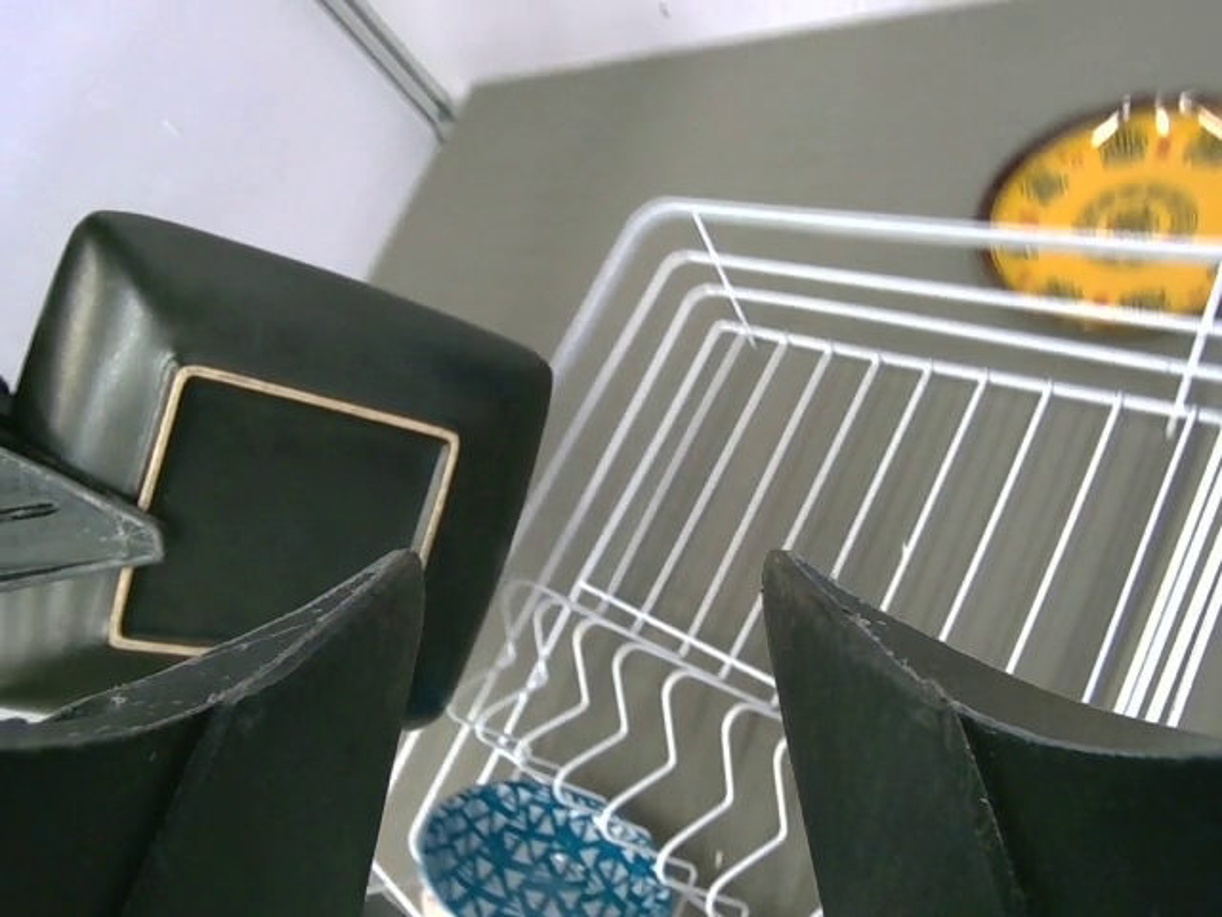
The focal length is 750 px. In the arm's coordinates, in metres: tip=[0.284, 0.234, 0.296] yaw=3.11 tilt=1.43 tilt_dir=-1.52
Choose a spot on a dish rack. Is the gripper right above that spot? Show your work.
Dish rack: at (816, 383)
Going straight down, the gripper lands at: (879, 765)
Offset right in the image ≈ 0.003 m
Offset up in the image ≈ 0.220 m
Image right, in the arm's axes = (cos(yaw), sin(yaw)) = (cos(3.11), sin(3.11)) = (-1.000, 0.032)
Image up, in the arm's axes = (-sin(yaw), cos(yaw)) = (-0.032, -1.000)
Move = offset right * image right + offset up * image up = 0.003 * (-1.000, 0.032) + 0.220 * (-0.032, -1.000) = (-0.010, -0.220) m
New position = tip + move = (0.284, 0.234) + (-0.010, -0.220) = (0.274, 0.014) m
Distance to move = sqrt((-0.010)^2 + (-0.220)^2) = 0.220 m
Lined up (within 0.02 m)? 0.220 >= 0.02, so no
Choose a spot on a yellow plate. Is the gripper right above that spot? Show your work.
Yellow plate: at (1138, 172)
Going straight down, the gripper lands at: (879, 765)
Offset right in the image ≈ 0.197 m
Offset up in the image ≈ 0.290 m
Image right, in the arm's axes = (cos(yaw), sin(yaw)) = (cos(3.11), sin(3.11)) = (-1.000, 0.032)
Image up, in the arm's axes = (-sin(yaw), cos(yaw)) = (-0.032, -1.000)
Move = offset right * image right + offset up * image up = 0.197 * (-1.000, 0.032) + 0.290 * (-0.032, -1.000) = (-0.206, -0.284) m
New position = tip + move = (0.284, 0.234) + (-0.206, -0.284) = (0.078, -0.050) m
Distance to move = sqrt((-0.206)^2 + (-0.284)^2) = 0.351 m
Lined up (within 0.02 m)? 0.351 >= 0.02, so no
